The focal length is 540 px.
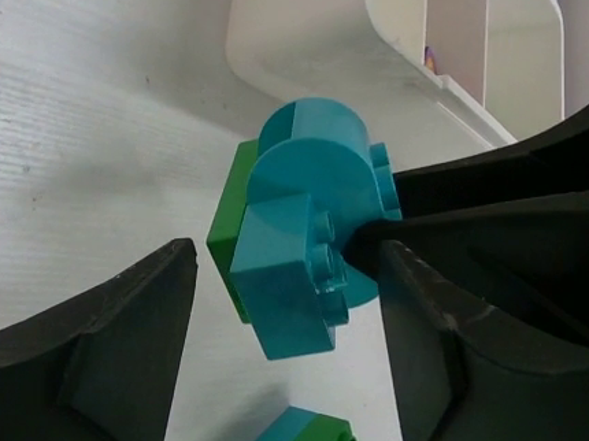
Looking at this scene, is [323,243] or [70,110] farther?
[70,110]

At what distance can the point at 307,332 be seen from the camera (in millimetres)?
139

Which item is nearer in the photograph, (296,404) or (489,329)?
(489,329)

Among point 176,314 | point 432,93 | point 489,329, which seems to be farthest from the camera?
point 432,93

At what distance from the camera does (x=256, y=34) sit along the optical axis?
0.236 metres

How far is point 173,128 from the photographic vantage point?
23.5cm

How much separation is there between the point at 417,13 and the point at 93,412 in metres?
0.257

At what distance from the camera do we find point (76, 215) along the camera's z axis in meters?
0.201

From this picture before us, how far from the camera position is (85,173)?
0.204m

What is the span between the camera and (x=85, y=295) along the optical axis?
0.103 metres

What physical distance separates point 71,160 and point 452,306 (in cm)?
15.8

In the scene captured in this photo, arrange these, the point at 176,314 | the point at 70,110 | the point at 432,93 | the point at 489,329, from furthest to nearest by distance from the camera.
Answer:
the point at 432,93
the point at 70,110
the point at 176,314
the point at 489,329

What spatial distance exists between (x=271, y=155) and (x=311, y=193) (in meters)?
0.016

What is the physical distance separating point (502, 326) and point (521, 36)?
0.394 meters

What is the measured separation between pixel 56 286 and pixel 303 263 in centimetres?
11.2

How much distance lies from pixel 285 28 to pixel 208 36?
0.048 meters

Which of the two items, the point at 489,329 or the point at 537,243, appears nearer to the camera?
the point at 489,329

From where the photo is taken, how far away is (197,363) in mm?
242

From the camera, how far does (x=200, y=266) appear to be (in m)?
0.245

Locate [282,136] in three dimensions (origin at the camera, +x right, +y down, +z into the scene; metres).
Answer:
(-0.003, -0.025, 0.159)

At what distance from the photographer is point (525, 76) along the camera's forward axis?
15.97 inches

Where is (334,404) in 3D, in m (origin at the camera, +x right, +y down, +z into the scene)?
(0.024, 0.108, 0.318)

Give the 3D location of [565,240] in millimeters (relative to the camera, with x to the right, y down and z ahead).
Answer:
(76, 6, 148)
